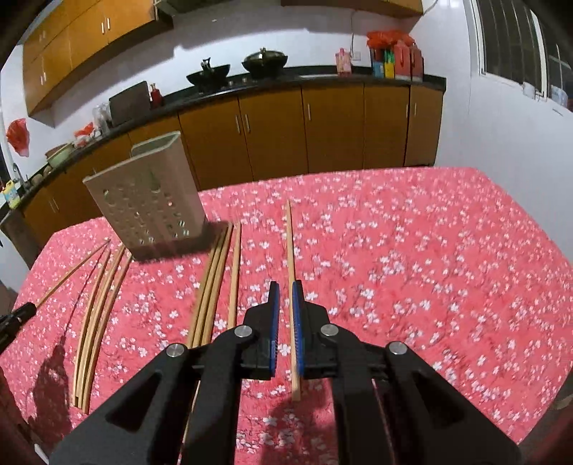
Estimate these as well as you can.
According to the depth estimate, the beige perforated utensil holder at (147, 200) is 21.6 cm from the camera.
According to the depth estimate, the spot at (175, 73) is 129.5 cm from the camera.
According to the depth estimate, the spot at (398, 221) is 28.1 cm from the camera.
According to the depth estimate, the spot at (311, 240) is 27.1 cm from the camera.
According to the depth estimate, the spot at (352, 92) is 116.4 cm from the camera.
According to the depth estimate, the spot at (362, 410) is 4.2 cm from the camera.
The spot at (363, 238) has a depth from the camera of 26.5 cm.
